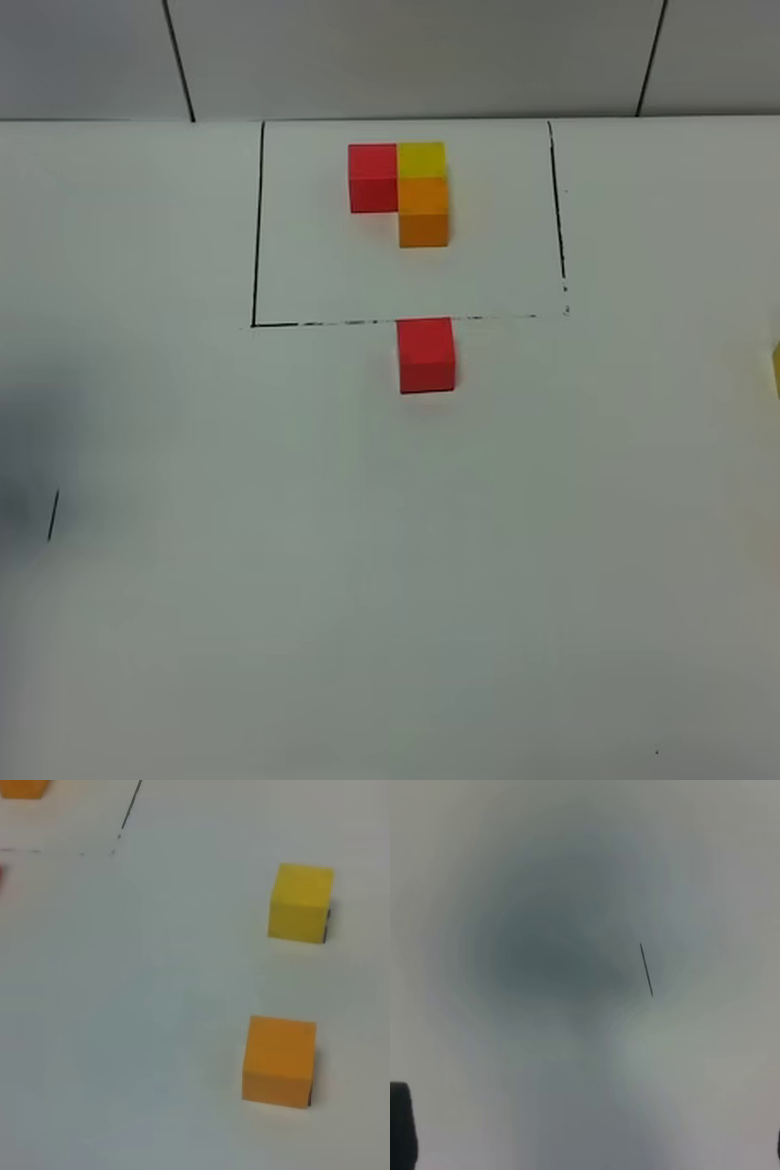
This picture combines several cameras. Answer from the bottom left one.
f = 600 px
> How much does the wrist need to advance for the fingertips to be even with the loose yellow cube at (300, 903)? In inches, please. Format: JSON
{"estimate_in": 12}
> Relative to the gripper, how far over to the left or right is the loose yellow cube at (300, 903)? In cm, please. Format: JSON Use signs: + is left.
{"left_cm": -10}
